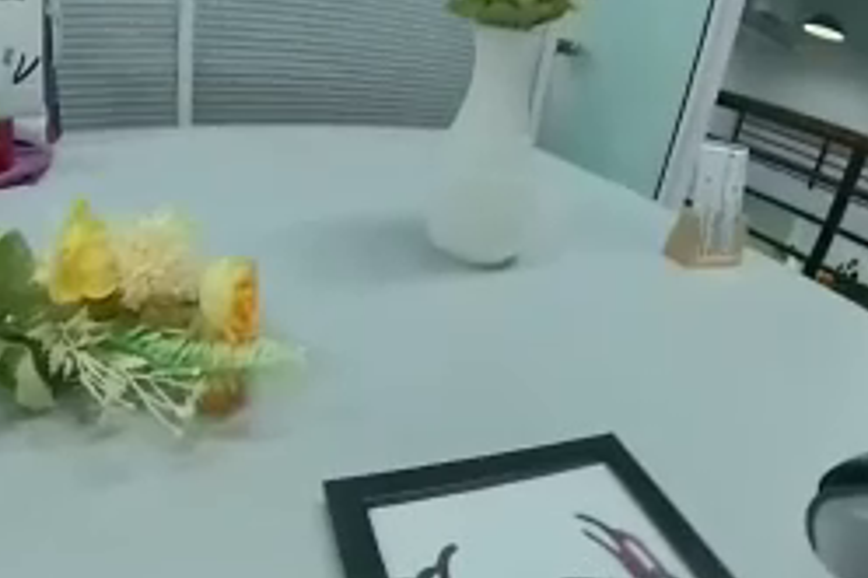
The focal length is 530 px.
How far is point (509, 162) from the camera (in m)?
0.438
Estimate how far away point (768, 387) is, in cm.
37.6
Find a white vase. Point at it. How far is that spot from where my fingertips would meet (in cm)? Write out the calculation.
Where the fingertips would meet: at (530, 558), depth ≈ 11.0 cm
White vase: at (477, 215), depth ≈ 44.8 cm
Forward = object depth − fingertip depth = 44.8 − 11.0 = 33.8 cm
Right of the fingertips ≈ -2.2 cm
Down from the fingertips ≈ -14.0 cm
Distance = √(forward² + right² + down²) = √(33.8² + (-2.2)² + (-14.0)²) = 36.7 cm
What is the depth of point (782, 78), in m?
4.788
